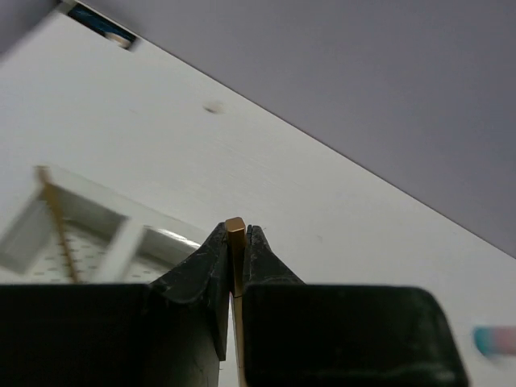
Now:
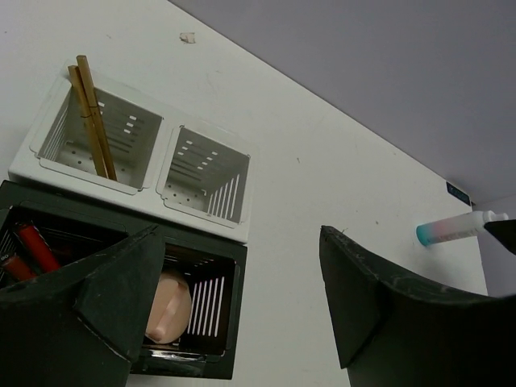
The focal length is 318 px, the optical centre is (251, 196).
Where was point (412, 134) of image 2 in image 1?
[477, 212]
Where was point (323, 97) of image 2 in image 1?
[364, 165]
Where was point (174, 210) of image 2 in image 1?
hidden
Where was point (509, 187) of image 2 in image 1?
out of view
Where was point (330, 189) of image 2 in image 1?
[357, 274]
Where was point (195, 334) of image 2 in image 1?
out of view
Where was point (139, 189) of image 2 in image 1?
hidden
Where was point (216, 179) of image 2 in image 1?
hidden
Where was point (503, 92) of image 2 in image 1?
out of view
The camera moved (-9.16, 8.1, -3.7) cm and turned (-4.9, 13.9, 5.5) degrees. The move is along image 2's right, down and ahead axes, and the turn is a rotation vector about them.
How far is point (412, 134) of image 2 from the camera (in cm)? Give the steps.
Match in image 1: (477, 212)
Lens distortion: small
Without the rotation = (477, 212) rotated by (4.9, -13.9, -5.5) degrees = (376, 169)
Disparity in x = 376 - 412 = -36 px
Pixels from centre = 376 - 251 = 125 px
Depth = (focal length · move right - pixels from centre · move ahead) / disparity = (318 · (-9.16) - 125 · (-3.7)) / (-36) = (-2912.88 - (-462.5)) / (-36) = -2450.38 / (-36) = 68.1 cm
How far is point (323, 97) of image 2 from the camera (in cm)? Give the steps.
Match in image 1: (364, 165)
Lens distortion: small
Without the rotation = (364, 165) rotated by (4.9, -13.9, -5.5) degrees = (279, 133)
Disparity in x = 279 - 323 = -44 px
Pixels from centre = 279 - 251 = 28 px
Depth = (focal length · move right - pixels from centre · move ahead) / disparity = (318 · (-9.16) - 28 · (-3.7)) / (-44) = (-2912.88 - (-103.6)) / (-44) = -2809.28 / (-44) = 63.8 cm
